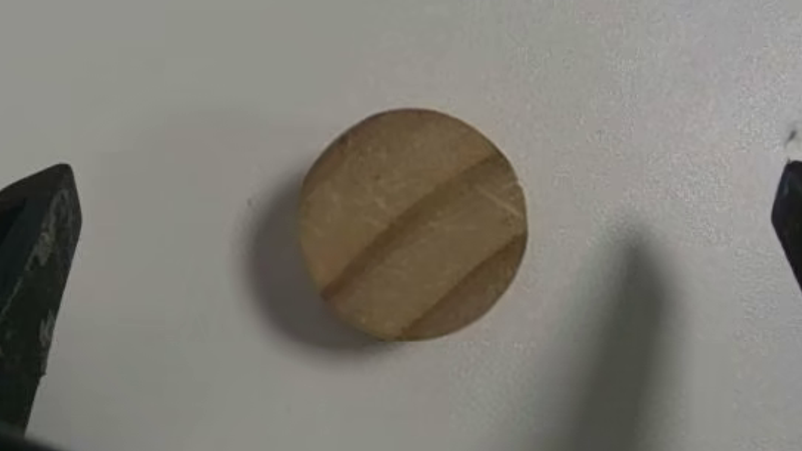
is the grooved wooden disc at column 414, row 224 thinner than 50mm across
Answer:
Yes
Could you estimate how far the grooved wooden disc at column 414, row 224 is from the camera, in millimetres?
Answer:
Approximately 129mm
